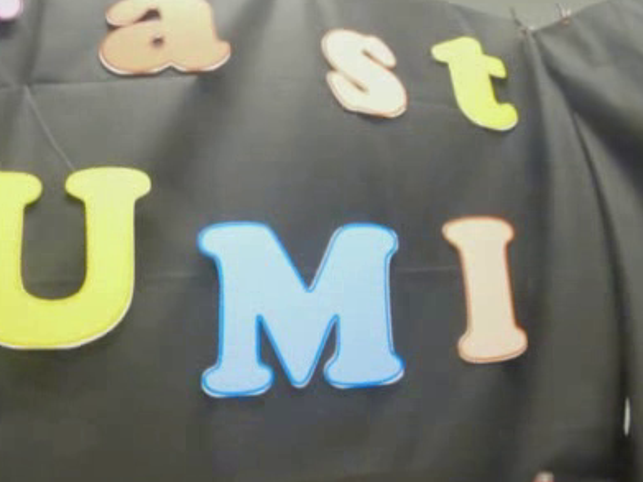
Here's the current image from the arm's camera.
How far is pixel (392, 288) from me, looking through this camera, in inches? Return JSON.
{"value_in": 39.4}
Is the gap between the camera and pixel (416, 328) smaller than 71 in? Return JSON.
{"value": true}
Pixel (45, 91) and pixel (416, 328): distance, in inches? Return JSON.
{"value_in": 33.6}
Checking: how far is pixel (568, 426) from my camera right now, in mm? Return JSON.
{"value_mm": 1146}
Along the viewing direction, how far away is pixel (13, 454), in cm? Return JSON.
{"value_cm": 67.3}
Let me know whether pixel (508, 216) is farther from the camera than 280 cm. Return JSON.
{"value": false}
